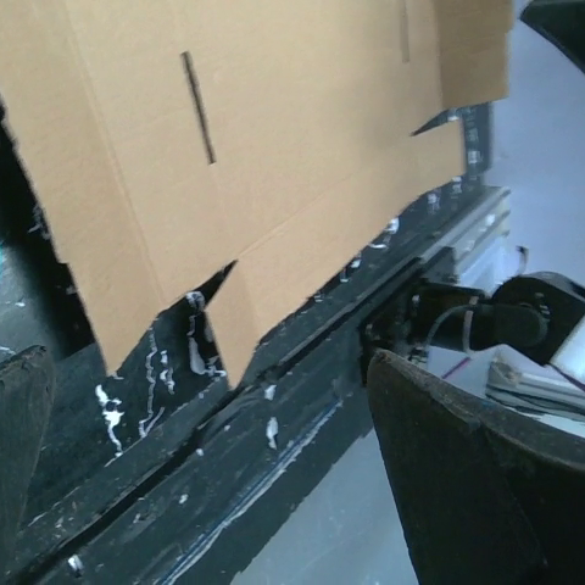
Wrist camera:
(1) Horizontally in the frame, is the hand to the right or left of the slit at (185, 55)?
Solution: right
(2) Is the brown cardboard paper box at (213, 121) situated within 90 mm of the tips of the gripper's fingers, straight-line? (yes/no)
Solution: No
